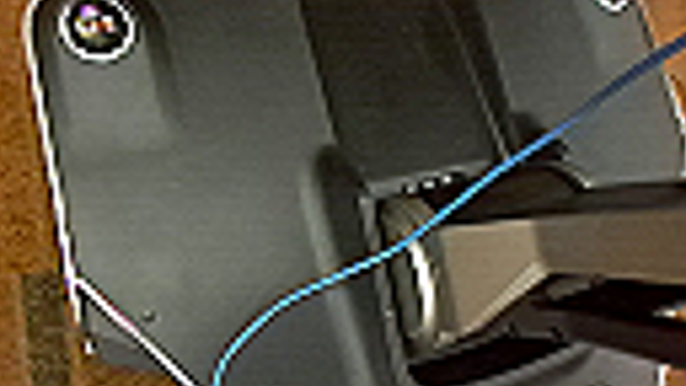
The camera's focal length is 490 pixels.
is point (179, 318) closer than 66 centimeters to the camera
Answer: yep
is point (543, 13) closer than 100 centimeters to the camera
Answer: yep
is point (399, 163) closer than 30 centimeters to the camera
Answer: nope
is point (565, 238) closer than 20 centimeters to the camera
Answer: nope
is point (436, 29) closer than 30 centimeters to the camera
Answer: nope
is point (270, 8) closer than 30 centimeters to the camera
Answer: nope
